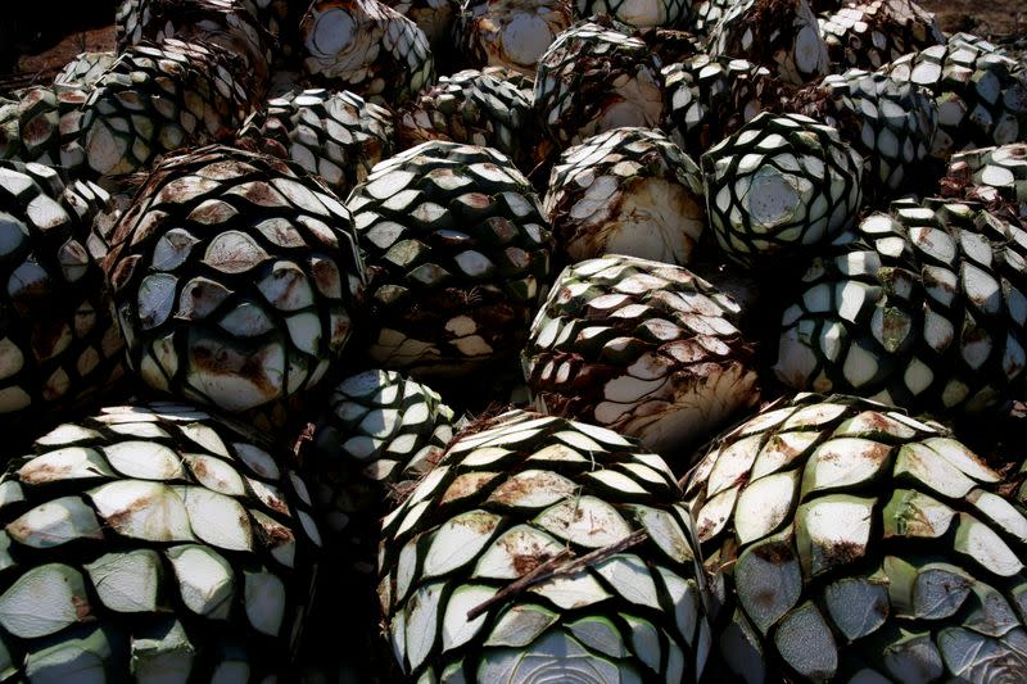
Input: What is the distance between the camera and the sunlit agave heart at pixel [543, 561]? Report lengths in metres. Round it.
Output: 1.4
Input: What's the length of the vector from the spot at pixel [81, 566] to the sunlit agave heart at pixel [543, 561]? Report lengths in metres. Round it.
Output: 0.6
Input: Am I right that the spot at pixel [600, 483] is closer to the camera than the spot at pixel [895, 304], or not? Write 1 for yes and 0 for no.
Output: 1
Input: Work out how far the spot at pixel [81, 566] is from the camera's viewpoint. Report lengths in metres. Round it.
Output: 1.4
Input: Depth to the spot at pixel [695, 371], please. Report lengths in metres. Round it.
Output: 1.9
